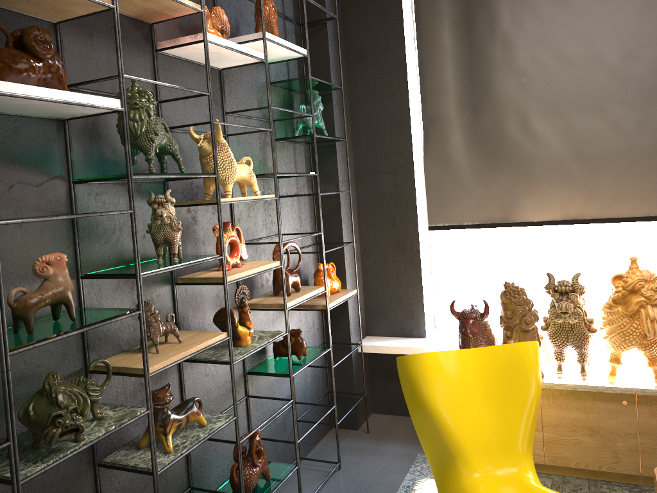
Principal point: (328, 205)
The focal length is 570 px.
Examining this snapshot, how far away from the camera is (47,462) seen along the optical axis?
155 cm

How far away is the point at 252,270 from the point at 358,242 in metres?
1.57

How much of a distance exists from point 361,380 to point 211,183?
206cm

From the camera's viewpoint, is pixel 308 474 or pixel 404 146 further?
pixel 404 146

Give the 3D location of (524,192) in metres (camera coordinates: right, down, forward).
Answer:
(1.23, -0.08, 3.57)

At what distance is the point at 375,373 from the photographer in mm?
4061

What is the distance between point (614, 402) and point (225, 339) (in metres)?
2.02

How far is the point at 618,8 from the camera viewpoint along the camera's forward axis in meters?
3.33

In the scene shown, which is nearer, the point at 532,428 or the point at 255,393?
the point at 532,428

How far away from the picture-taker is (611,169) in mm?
3383

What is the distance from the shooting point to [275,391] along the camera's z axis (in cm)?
321

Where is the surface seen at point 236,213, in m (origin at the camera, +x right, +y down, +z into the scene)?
(-0.48, 0.04, 2.95)

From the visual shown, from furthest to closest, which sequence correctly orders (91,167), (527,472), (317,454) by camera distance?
(317,454) → (527,472) → (91,167)

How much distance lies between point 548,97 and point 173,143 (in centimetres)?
239

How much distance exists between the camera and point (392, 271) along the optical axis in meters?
3.97

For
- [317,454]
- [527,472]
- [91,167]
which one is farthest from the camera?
[317,454]

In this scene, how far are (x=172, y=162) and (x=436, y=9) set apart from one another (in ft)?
7.13

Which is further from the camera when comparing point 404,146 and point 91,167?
point 404,146

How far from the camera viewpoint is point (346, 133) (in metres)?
3.70

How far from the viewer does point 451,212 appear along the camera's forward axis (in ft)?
12.4

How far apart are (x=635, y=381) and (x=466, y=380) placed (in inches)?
41.6

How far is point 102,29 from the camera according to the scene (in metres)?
2.18

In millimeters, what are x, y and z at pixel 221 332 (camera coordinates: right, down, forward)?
(-445, 527, 2348)
